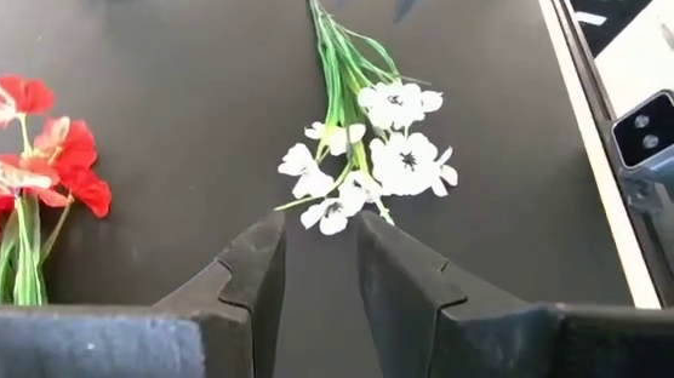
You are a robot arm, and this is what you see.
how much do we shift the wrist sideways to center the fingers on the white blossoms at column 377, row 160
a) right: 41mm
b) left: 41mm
a
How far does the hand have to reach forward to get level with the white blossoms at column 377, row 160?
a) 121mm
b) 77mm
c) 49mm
a
